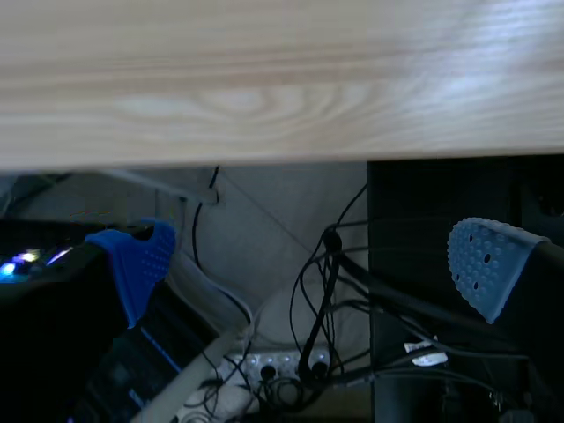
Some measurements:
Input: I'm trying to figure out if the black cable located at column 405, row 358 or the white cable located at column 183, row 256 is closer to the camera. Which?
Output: The black cable.
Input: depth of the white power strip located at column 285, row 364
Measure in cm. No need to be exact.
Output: 85 centimeters.
